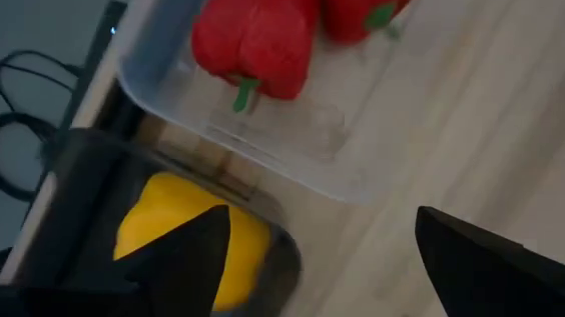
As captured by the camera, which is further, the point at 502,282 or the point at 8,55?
the point at 8,55

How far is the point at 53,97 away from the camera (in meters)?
1.092

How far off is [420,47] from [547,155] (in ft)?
0.395

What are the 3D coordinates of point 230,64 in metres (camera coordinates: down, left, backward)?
(-0.046, 0.025, -0.163)

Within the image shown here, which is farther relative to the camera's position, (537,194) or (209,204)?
(537,194)

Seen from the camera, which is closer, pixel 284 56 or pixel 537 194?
pixel 284 56

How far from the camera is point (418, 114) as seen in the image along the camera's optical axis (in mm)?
221

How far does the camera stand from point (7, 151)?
1.118 meters

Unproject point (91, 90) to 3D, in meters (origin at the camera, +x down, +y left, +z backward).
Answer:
(-0.041, 0.113, -0.199)

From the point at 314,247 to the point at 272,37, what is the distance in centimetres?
14.7

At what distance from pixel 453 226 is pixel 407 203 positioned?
0.490ft

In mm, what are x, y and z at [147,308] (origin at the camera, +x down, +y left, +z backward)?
(27, 24, -59)

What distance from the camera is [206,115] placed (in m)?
0.226

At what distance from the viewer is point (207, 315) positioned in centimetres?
8.7

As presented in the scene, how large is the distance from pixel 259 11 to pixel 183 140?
11.0 cm

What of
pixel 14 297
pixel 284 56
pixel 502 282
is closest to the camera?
pixel 14 297

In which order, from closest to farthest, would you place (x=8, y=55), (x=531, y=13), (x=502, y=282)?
(x=502, y=282), (x=531, y=13), (x=8, y=55)

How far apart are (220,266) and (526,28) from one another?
0.251 m

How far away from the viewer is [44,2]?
1.066 metres

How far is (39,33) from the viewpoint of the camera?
107.6 centimetres

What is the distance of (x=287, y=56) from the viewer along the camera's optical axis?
0.159m

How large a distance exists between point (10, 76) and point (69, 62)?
0.201 meters

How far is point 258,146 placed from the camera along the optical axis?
22.7 centimetres
